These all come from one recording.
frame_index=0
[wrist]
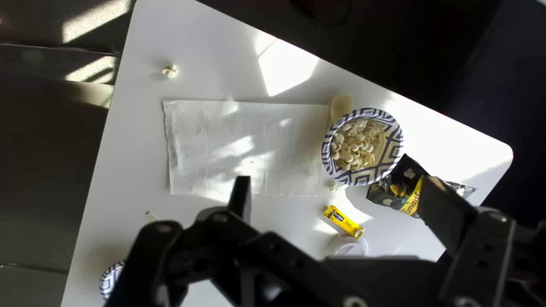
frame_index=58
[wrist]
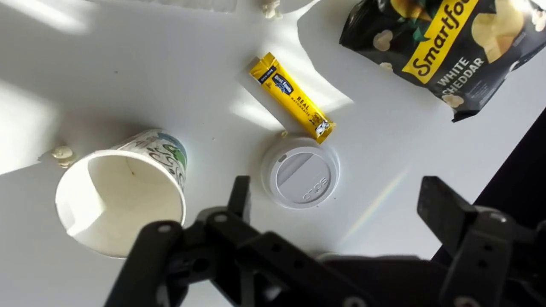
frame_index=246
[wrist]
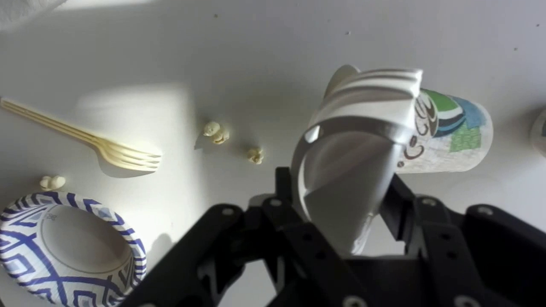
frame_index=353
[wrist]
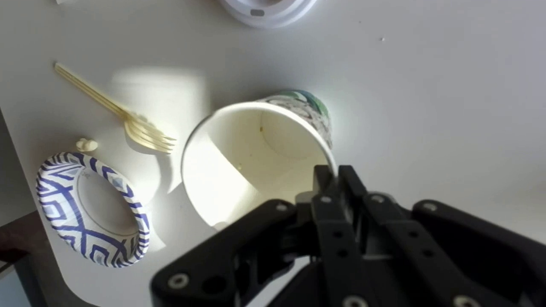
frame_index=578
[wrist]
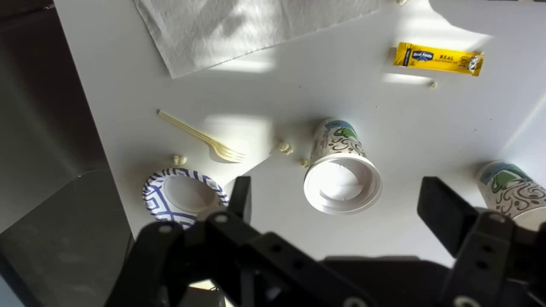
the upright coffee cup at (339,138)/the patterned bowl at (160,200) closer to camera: the upright coffee cup
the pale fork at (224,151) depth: 49.9 centimeters
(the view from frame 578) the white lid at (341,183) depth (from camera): 39.0 centimeters
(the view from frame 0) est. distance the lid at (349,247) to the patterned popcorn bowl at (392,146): 25.0 centimeters
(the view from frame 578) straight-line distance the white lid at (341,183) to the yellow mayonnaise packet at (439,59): 19.7 centimeters
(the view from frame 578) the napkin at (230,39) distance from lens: 40.6 centimeters
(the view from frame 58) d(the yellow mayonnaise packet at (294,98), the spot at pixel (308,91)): 2.0 centimeters
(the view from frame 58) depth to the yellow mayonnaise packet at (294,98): 32.1 centimeters
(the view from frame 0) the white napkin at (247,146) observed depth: 56.9 centimeters
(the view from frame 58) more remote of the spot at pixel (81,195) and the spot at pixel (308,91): the spot at pixel (308,91)
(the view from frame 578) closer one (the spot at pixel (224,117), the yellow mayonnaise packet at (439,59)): the yellow mayonnaise packet at (439,59)
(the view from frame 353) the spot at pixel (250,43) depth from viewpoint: 25.6 centimeters
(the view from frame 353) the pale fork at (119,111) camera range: 32.3 centimeters
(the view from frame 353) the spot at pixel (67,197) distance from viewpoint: 38.7 centimeters
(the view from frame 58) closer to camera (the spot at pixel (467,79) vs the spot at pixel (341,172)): the spot at pixel (467,79)
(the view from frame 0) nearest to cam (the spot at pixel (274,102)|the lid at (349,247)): the spot at pixel (274,102)
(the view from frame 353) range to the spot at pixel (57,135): 36.9 centimeters
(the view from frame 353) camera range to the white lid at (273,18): 23.5 centimeters
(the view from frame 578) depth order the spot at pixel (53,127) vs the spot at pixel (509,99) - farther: the spot at pixel (53,127)
